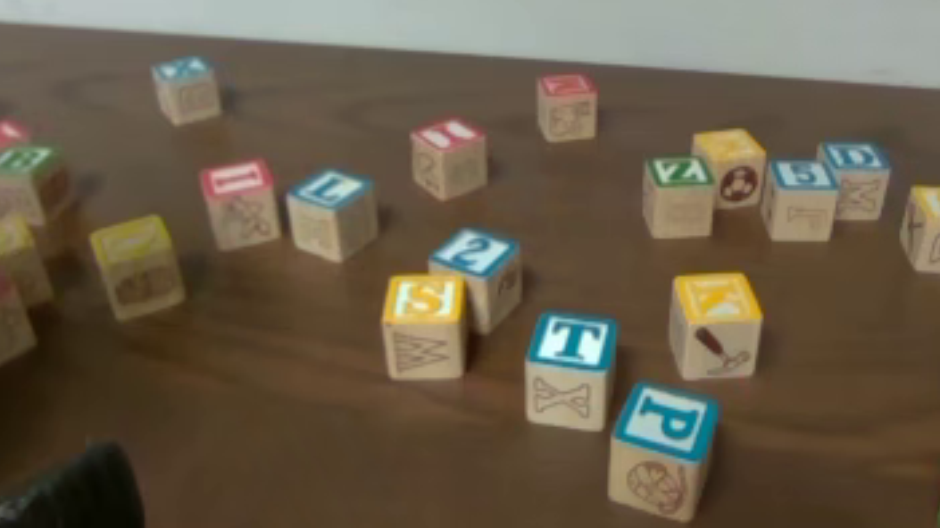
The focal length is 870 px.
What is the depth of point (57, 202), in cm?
44.2
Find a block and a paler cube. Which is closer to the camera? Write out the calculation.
Block: pixel (665, 430), depth ~ 28.1 cm
Paler cube: pixel (480, 258), depth ~ 36.2 cm
Compare the depths: 28.1 < 36.2
Closer to the camera: block
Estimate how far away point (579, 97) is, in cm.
50.4
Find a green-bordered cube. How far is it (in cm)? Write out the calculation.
Pixel: (676, 175)
Endpoints: (678, 156), (678, 237)
Size in pixels = 237 - 156 = 81 px
Physical size ~ 4.0 cm
Distance = focal length * physical size / size in pixels = 870 * 4.0 / 81 = 43.0 cm
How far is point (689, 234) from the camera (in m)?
0.43
